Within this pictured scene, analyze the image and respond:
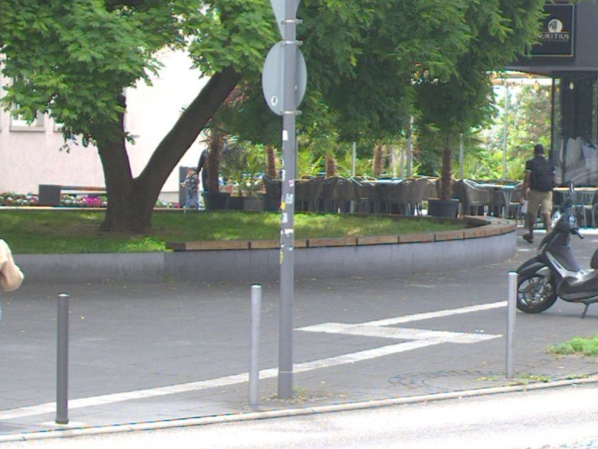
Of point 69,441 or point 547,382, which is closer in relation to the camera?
point 69,441

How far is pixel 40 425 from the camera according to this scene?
713 inches

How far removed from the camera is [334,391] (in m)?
21.1

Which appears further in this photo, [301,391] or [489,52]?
[489,52]

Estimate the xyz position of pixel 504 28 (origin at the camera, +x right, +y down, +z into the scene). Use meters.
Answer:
(2.54, -2.40, 31.21)

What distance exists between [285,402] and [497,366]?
11.8ft

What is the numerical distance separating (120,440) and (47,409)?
65.1 inches

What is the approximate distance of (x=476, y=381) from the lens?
2245cm

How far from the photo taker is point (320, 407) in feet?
65.5

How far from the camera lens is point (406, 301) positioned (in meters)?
29.9

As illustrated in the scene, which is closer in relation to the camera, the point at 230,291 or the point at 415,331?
the point at 415,331

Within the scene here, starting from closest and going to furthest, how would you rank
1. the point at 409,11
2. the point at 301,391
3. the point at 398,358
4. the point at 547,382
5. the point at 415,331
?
the point at 301,391, the point at 547,382, the point at 398,358, the point at 415,331, the point at 409,11

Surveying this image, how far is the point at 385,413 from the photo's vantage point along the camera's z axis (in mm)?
19803

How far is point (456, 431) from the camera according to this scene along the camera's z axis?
18524mm

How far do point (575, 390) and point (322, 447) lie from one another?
17.3 feet

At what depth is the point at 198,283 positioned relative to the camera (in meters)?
30.9

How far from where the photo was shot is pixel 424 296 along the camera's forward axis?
100.0 feet

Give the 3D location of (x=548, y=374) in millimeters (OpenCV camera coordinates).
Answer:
(2258, 1354, 22885)

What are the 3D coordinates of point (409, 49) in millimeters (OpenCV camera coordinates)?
(1332, -2078, 30350)

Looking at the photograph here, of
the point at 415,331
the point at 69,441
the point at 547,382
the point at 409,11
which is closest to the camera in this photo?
the point at 69,441

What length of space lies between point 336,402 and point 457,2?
10.6 metres

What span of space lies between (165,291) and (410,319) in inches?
147

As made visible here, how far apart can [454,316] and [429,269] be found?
20.5 ft
